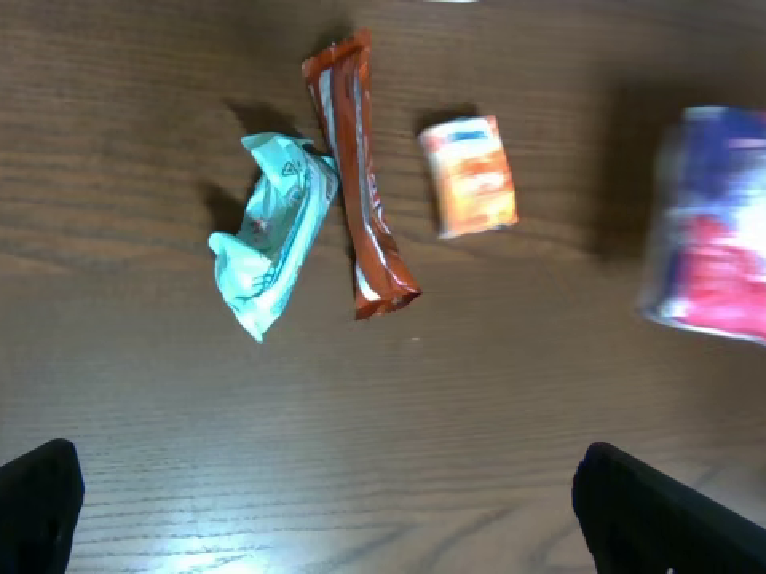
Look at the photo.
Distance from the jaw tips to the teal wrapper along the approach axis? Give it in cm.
In the pointing direction, the distance still to close between the jaws and the teal wrapper is 19.0 centimetres.
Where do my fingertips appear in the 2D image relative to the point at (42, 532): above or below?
In the 2D image, the fingertips are above the point at (42, 532).
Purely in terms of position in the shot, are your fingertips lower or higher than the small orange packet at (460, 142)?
The fingertips are lower in the shot.
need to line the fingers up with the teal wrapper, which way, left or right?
Relative to my fingers, the teal wrapper is on my left.
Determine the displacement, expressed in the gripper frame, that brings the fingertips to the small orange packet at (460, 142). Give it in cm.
The fingertips will meet the small orange packet at (460, 142) after a gripper-frame move of 8.8 centimetres right, 0.9 centimetres up and 27.4 centimetres forward.
